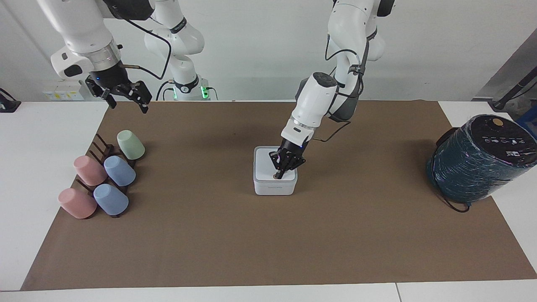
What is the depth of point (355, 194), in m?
0.96
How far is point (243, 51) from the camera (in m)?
1.73
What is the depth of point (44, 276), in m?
0.78
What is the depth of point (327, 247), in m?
0.85
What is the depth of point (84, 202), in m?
0.84
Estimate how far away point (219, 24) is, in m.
1.56
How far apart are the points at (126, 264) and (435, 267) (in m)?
0.98
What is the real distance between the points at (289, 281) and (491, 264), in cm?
66.3
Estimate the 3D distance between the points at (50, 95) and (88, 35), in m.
1.84
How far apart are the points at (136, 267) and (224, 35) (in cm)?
137.3
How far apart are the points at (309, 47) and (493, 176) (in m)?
1.28
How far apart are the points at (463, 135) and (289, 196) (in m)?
0.61
